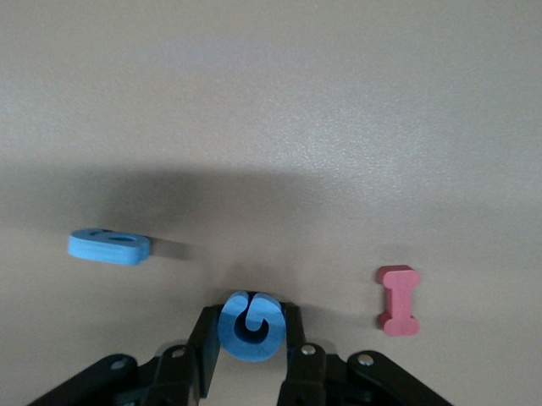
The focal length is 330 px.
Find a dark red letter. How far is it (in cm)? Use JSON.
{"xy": [398, 299], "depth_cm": 15.2}
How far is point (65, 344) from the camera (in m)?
0.157
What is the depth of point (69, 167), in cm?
14.9
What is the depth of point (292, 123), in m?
0.149
